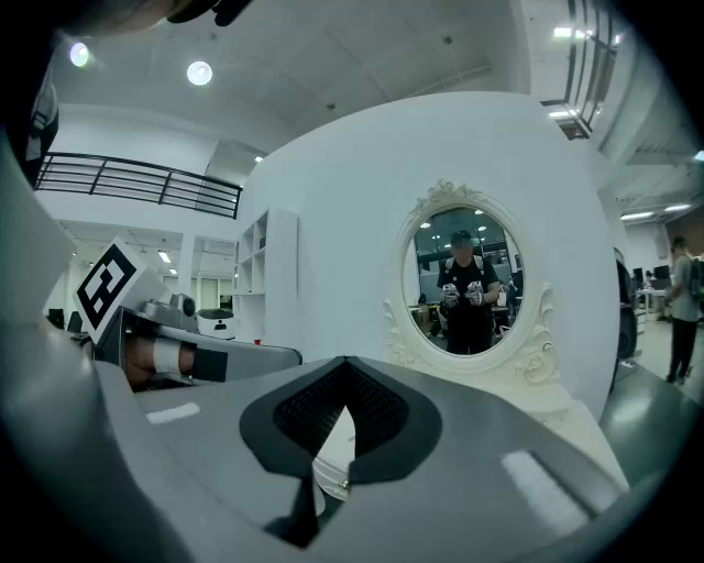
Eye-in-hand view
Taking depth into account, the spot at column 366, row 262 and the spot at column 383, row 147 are 63.3 centimeters apart.
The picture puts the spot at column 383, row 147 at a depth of 75.4 centimeters.
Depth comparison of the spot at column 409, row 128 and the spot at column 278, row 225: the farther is the spot at column 278, row 225.
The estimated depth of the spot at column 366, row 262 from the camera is 79.9 centimeters.
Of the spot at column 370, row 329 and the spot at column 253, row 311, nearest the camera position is the spot at column 370, row 329.
